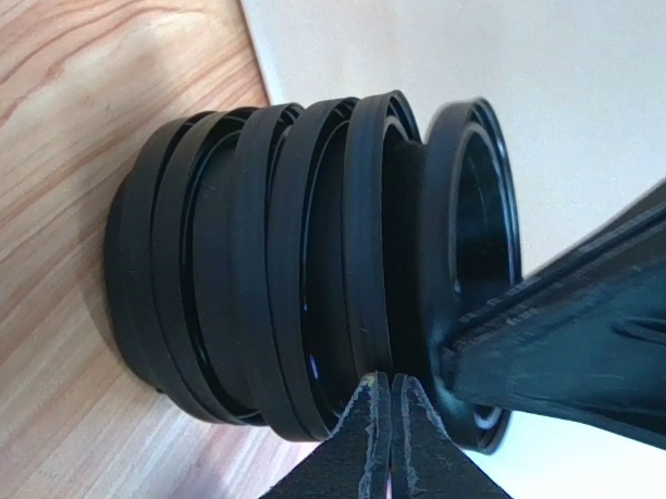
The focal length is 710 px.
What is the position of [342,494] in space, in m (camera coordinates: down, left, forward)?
(0.029, -0.001, 0.083)

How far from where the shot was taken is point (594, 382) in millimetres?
137

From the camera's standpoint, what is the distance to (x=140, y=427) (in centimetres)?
19.9

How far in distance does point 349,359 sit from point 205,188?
0.180ft

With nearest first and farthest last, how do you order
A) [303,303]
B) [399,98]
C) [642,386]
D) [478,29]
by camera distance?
1. [642,386]
2. [303,303]
3. [399,98]
4. [478,29]

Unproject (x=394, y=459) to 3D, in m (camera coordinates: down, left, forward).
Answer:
(0.029, -0.009, 0.096)

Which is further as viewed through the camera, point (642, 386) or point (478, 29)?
point (478, 29)

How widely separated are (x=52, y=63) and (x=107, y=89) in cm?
2.0

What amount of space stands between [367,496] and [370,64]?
8.29 inches

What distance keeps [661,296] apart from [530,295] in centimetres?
2.5

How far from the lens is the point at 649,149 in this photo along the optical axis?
0.252 meters

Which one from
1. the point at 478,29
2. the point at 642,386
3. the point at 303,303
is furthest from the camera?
the point at 478,29

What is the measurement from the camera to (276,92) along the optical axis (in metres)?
0.286

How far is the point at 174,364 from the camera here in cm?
18.0

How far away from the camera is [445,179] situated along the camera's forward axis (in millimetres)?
149

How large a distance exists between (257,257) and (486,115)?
0.067 meters

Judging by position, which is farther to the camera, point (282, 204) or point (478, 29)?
point (478, 29)

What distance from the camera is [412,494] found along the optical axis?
82 mm

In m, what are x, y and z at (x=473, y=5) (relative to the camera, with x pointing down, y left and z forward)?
(-0.083, -0.049, 0.246)

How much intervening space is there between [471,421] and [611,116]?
14.4cm

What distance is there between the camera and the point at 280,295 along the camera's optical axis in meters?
0.155

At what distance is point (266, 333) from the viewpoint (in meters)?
0.159

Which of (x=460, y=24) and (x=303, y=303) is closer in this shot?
(x=303, y=303)
